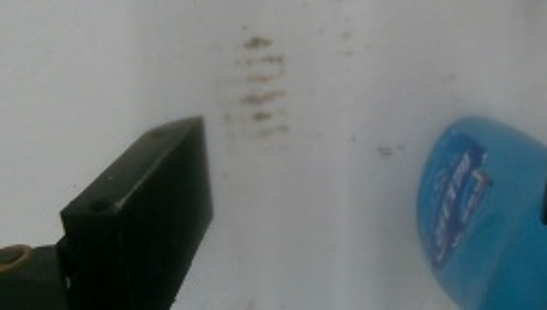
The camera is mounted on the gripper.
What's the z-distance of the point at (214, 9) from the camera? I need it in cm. About 29.1 centimetres from the camera.
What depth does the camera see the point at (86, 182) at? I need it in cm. 32.7 centimetres or so.
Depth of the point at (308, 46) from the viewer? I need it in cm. Looks like 28.5 centimetres.
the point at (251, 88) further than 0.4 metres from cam no
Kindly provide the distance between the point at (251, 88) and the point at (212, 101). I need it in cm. Estimated: 2.6 centimetres.
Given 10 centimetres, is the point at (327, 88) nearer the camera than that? no
